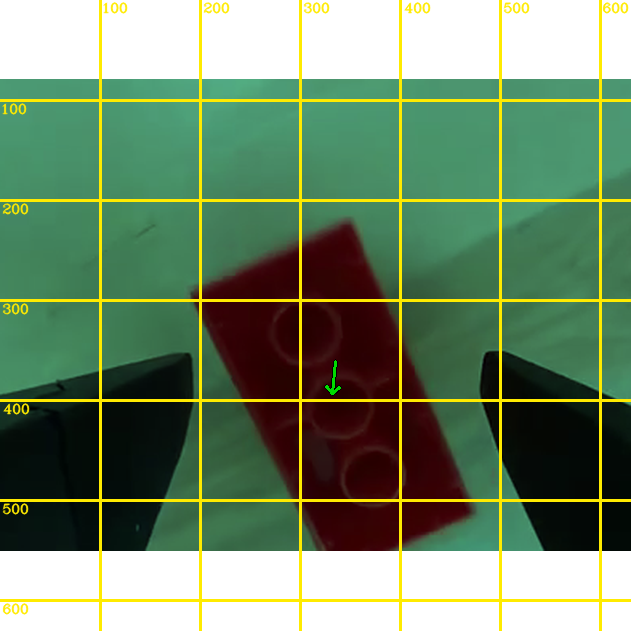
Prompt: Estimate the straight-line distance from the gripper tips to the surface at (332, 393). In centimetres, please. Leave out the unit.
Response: 1

